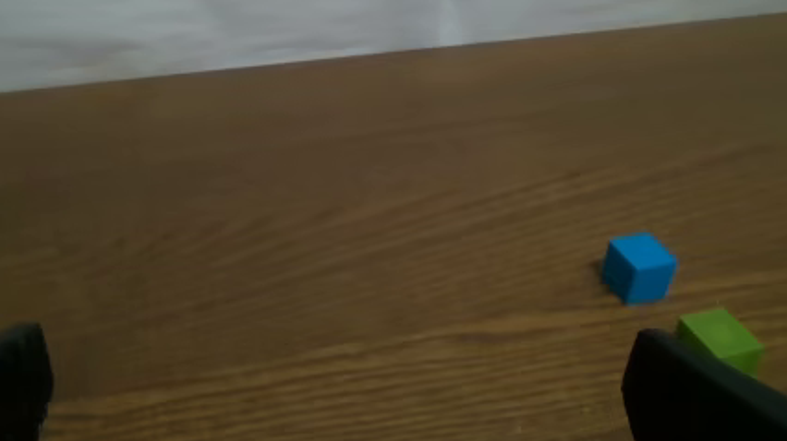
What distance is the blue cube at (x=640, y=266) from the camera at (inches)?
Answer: 12.8 in
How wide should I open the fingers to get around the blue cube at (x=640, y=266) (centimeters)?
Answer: 4.2 cm
